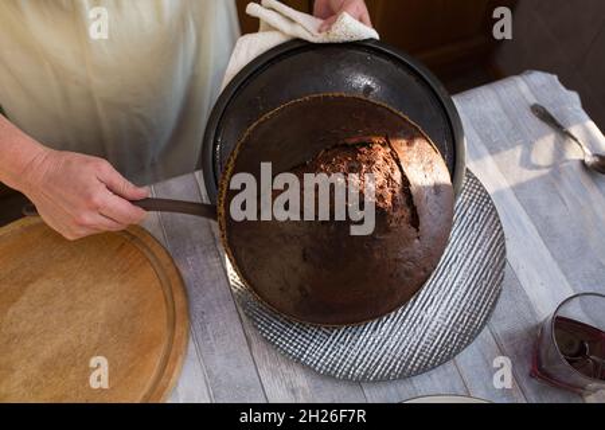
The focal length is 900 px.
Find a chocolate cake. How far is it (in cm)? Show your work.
Position in the image: (328, 246)
Edges: (312, 321), (374, 104)
Size in the image = √((374 − 312)² + (321 − 104)²) = 226 px
Real size ≈ 22.9 cm
Distance = focal length × real size / size in the image = 900 × 22.9 / 226 = 91.2 cm
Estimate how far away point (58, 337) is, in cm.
100.3
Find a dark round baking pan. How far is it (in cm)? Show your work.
Position in the image: (342, 78)
Edges: (218, 100), (447, 94)
Size in the image = √((447 − 218)² + (100 − 94)²) = 229 px
Real size ≈ 25.7 cm
Distance = focal length × real size / size in the image = 900 × 25.7 / 229 = 101.0 cm
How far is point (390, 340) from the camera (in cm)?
100.0
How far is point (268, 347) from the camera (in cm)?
101.9
